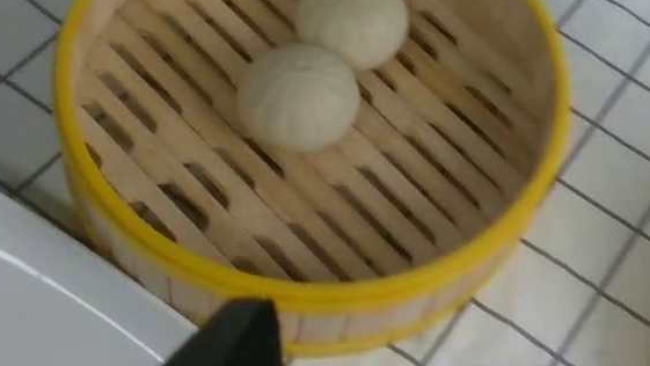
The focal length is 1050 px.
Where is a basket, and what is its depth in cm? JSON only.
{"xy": [359, 232], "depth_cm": 45.7}
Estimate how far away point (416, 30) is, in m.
0.519
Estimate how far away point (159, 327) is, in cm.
43.0
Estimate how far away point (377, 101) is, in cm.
49.3
